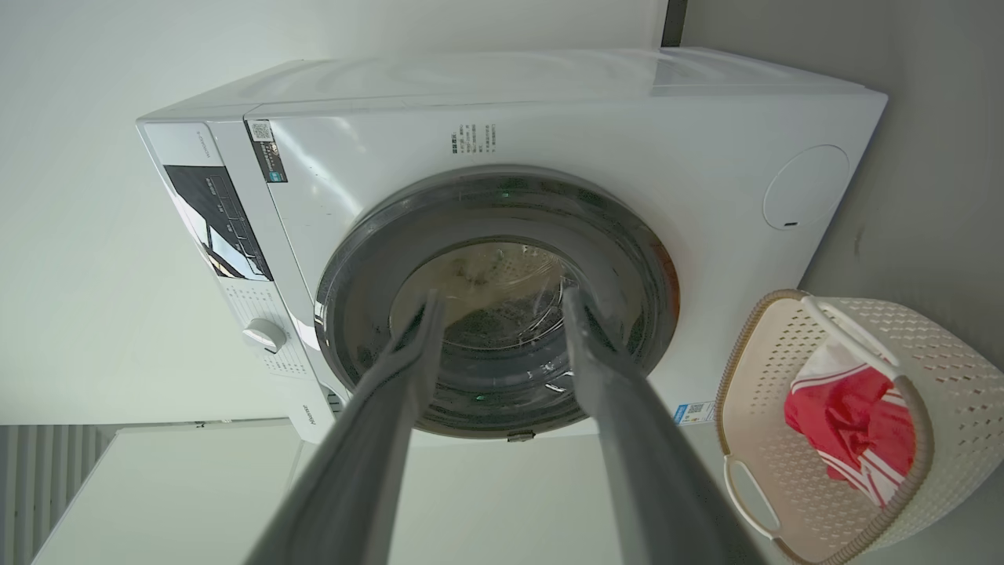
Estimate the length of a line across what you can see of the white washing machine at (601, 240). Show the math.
Real size ≈ 81.6 cm
Endpoints: (206, 260), (825, 229)
Size in pixels = √((825 - 206)² + (260 - 229)²) = 620 px
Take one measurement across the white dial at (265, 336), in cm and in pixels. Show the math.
Real size ≈ 5.3 cm
Endpoints: (247, 326), (282, 345)
Size in pixels = √((282 - 247)² + (345 - 326)²) = 40 px
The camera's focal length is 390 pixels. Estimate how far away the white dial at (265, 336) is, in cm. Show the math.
Depth = focal length × real size / size in pixels = 390 × 5.3 / 40 = 51.7 cm
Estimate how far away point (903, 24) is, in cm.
41.2
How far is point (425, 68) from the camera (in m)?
0.624
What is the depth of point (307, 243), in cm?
46.3
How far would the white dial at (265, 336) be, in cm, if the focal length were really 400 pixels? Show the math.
Depth = focal length × real size / size in pixels = 400 × 5.3 / 40 = 53.0 cm
